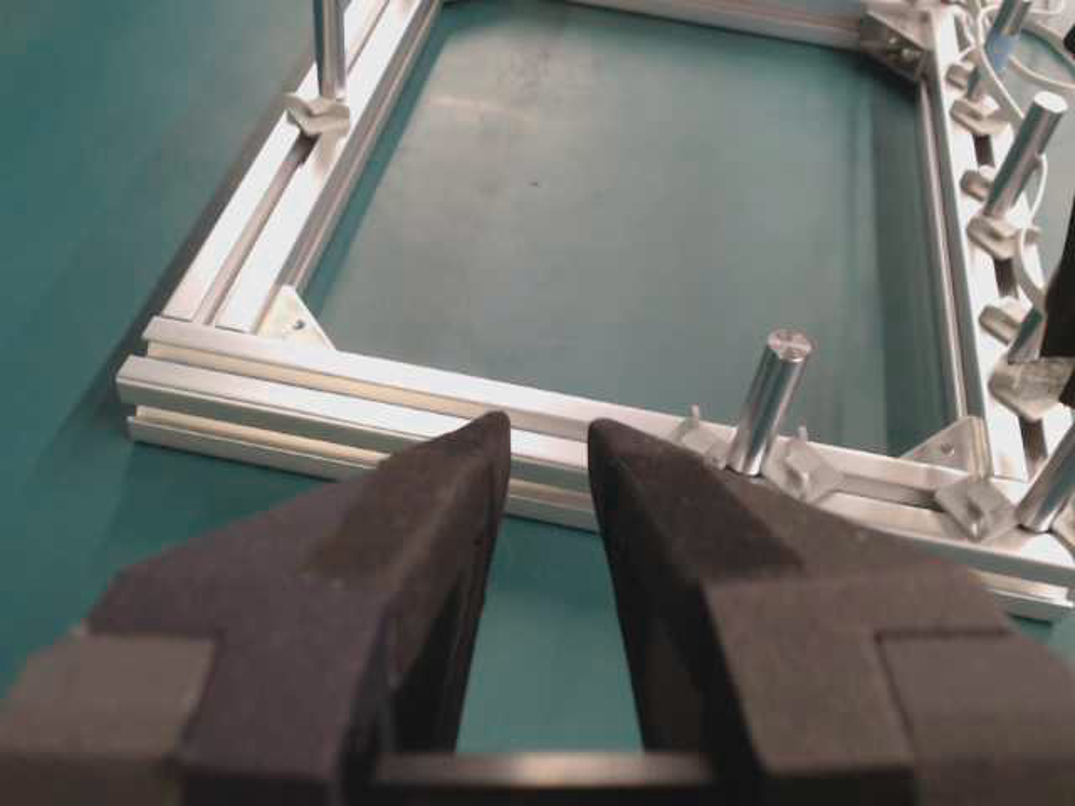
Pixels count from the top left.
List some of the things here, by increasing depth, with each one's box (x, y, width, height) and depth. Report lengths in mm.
silver metal rod: [726, 329, 87, 146]; 288 mm
silver metal rod: [1016, 427, 59, 105]; 306 mm
silver aluminum frame: [118, 0, 957, 621]; 343 mm
silver metal rod: [1006, 307, 40, 57]; 354 mm
silver metal rod: [984, 92, 84, 125]; 383 mm
silver metal rod: [312, 0, 36, 101]; 424 mm

